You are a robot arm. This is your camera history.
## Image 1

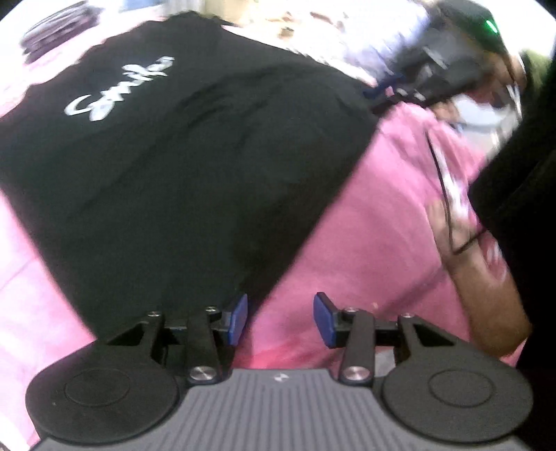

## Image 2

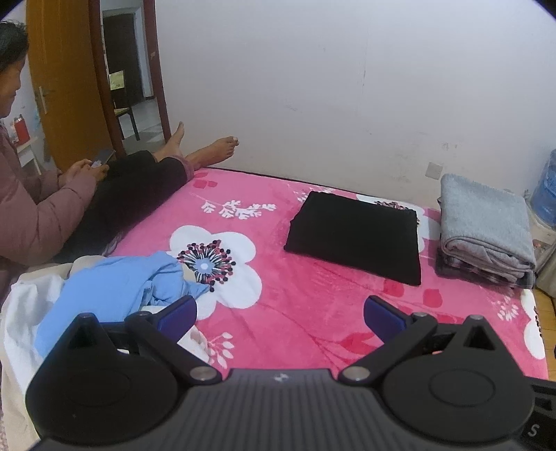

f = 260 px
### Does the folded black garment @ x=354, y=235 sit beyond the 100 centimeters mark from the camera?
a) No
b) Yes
a

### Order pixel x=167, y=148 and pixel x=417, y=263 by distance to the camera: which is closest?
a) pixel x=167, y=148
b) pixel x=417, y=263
b

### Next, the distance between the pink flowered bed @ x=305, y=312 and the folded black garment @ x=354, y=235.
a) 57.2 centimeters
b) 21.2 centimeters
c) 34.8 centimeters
b

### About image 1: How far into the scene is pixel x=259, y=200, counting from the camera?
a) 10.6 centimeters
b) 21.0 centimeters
b

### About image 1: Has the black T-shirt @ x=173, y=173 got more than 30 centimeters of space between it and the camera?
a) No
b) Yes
a

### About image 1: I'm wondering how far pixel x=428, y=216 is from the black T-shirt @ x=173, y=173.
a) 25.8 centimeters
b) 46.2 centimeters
a

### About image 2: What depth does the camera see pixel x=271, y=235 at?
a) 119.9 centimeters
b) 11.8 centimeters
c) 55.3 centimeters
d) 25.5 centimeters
c

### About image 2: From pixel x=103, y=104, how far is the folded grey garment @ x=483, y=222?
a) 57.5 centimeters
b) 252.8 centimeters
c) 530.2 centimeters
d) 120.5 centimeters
b

